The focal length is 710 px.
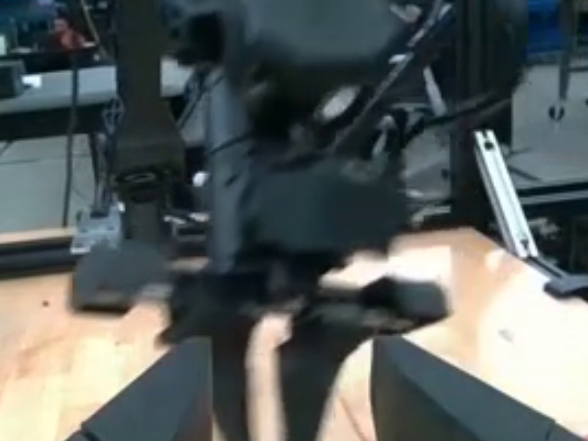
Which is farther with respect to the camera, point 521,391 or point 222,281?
point 521,391

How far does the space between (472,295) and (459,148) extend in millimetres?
218

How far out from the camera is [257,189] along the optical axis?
31.5 centimetres

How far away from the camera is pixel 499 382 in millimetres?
489

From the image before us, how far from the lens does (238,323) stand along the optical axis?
0.300 metres

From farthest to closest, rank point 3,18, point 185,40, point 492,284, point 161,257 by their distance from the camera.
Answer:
point 3,18 > point 492,284 > point 185,40 > point 161,257

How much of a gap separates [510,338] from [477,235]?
9.49 inches

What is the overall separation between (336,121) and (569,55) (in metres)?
5.244

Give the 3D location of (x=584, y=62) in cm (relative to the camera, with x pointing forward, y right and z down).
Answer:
(523.2, 201.8, -110.4)

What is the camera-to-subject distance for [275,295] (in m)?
0.321

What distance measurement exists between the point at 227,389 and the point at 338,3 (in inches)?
6.64

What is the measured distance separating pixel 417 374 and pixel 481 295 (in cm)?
56.2

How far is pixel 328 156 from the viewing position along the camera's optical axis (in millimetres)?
323

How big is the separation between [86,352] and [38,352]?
0.137 ft

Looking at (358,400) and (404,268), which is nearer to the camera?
(358,400)

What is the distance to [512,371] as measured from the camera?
0.505m

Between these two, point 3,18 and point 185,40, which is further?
point 3,18

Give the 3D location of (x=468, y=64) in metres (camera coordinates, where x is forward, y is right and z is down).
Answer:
(0.770, 0.180, -0.163)

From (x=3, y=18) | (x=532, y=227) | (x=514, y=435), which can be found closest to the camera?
(x=514, y=435)

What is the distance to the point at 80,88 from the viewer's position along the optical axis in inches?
44.42

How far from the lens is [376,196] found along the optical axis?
0.962 feet

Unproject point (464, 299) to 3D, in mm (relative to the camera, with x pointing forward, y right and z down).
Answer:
(624, 143, 68)

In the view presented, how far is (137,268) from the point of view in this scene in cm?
28.3
